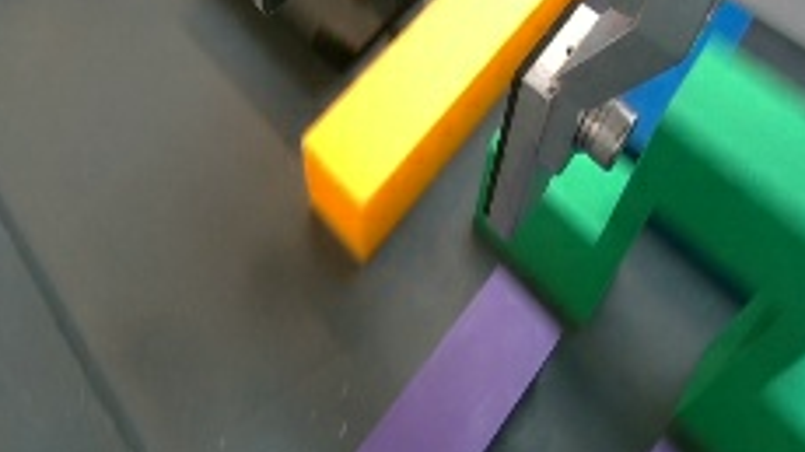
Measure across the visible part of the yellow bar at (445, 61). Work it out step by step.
True span ≈ 5.3 cm
Edge pixels: (407, 29), (493, 101)
Apparent span = √((493 - 407)² + (101 - 29)²) = 112 px
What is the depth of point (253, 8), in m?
0.323
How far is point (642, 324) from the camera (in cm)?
23.4
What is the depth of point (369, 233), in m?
0.239
